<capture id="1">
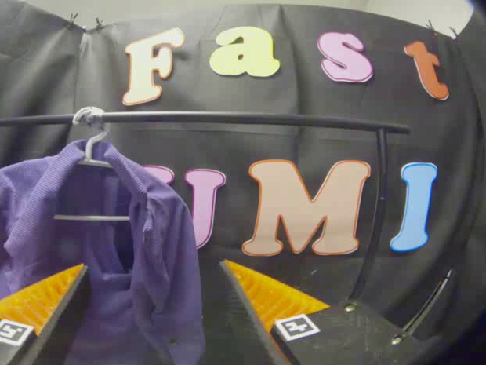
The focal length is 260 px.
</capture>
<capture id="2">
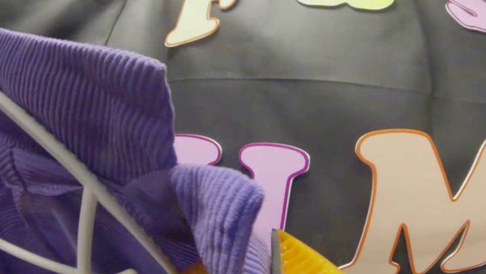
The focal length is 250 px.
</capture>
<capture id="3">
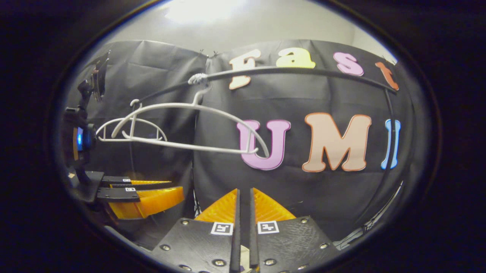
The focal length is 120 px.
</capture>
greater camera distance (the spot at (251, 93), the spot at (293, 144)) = spot at (251, 93)
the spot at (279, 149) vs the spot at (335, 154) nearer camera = spot at (335, 154)
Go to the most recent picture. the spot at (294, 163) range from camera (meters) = 0.553
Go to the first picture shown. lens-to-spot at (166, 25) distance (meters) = 0.786
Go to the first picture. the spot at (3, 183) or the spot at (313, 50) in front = spot at (3, 183)
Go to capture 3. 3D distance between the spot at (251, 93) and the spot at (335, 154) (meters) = 0.591
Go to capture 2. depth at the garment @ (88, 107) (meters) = 0.100
